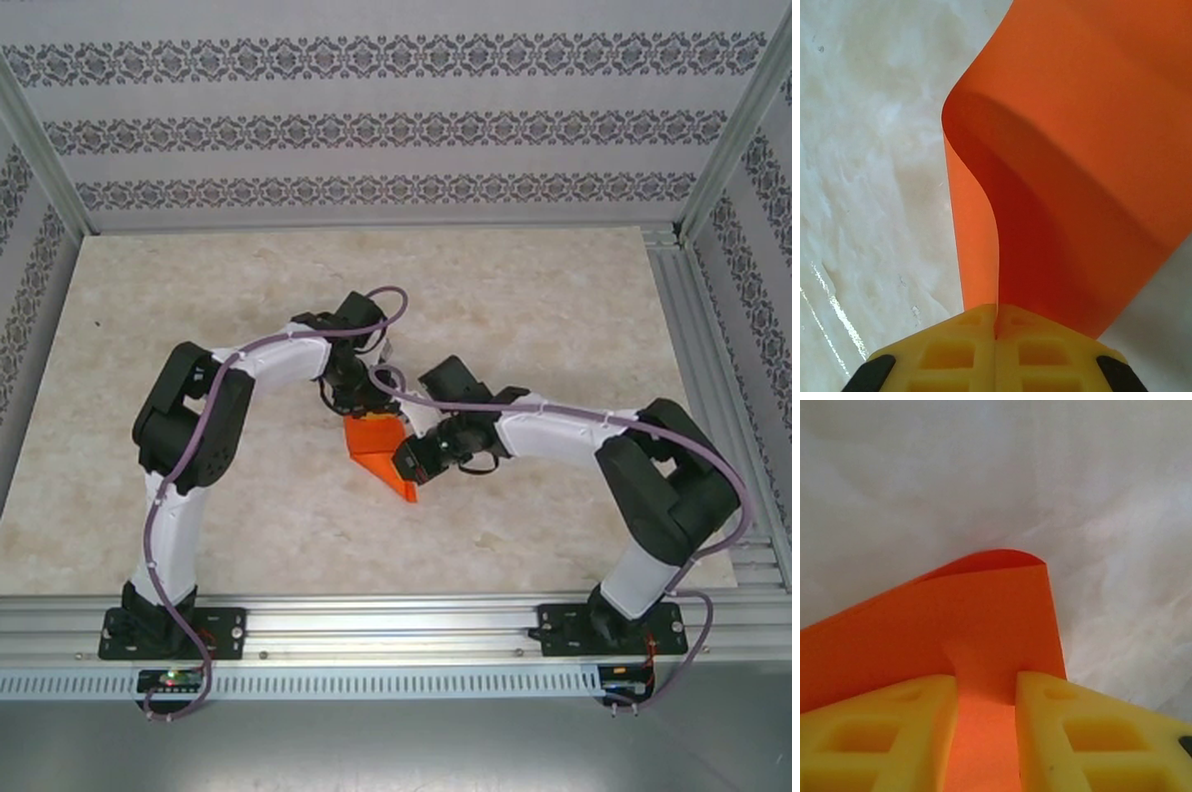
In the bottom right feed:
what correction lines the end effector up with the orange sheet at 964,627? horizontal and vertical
left 3mm, up 18mm

